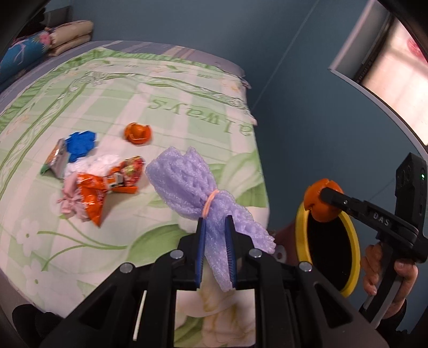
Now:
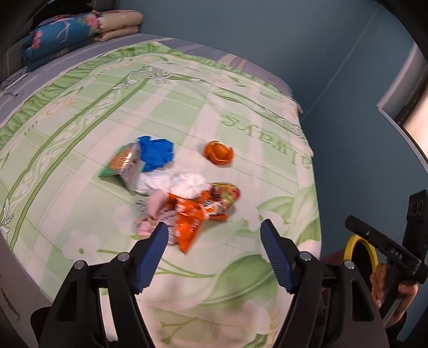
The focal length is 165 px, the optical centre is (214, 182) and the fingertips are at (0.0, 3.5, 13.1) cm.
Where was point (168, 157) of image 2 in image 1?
[89, 145]
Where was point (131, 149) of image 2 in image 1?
[59, 144]
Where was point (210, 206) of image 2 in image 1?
[111, 177]
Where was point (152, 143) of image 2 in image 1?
[78, 137]
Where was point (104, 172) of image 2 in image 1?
[43, 169]
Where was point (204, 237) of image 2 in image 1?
[116, 210]
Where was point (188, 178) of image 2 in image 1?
[104, 159]
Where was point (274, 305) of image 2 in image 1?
[203, 282]
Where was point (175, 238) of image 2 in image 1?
[86, 211]
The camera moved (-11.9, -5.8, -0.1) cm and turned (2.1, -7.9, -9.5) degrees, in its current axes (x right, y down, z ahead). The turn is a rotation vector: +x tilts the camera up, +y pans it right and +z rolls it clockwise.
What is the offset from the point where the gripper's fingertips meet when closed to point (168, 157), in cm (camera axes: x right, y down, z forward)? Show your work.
In image 1: (89, 145)
Lens distortion: too large to triangulate
Depth ≈ 30.3 cm
Right of the camera ≈ -8.8 cm
Down from the camera ≈ -4.8 cm
Offset = (right, down, depth) − fingertips = (-8.8, -4.8, 30.3) − (0.0, 3.5, 13.1) = (-8.8, -8.3, 17.2) cm
Would the fingertips close on that exact spot? no
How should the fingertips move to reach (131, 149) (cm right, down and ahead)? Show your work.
In image 1: (59, 144)
Lens distortion: too large to triangulate
Depth ≈ 25.4 cm
Right of the camera ≈ -14.3 cm
Down from the camera ≈ -5.6 cm
Offset = (right, down, depth) − fingertips = (-14.3, -5.6, 25.4) − (0.0, 3.5, 13.1) = (-14.3, -9.1, 12.3) cm
Would the fingertips close on that exact spot? no
